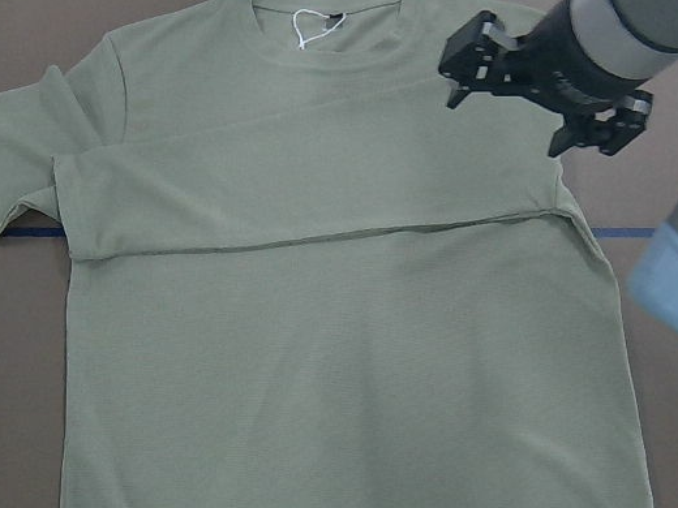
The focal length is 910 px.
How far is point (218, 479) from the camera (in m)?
0.81
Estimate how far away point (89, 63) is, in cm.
96.1
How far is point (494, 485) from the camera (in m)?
0.81
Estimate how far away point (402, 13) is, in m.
0.99
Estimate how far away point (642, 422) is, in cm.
83.0
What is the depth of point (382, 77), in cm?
96.5
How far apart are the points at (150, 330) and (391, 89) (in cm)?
35.8
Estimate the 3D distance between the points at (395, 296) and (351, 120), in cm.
20.2
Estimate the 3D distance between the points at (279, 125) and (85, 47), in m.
0.23
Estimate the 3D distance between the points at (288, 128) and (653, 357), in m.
0.43
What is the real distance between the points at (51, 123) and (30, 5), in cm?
15.6
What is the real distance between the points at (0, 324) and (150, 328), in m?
0.14
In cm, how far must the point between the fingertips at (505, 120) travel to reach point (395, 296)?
21.0
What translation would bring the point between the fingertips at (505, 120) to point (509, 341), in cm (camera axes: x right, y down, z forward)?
2.5, 17.8, 12.4
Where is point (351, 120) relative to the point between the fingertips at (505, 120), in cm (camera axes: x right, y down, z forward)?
-12.2, -5.1, 20.8
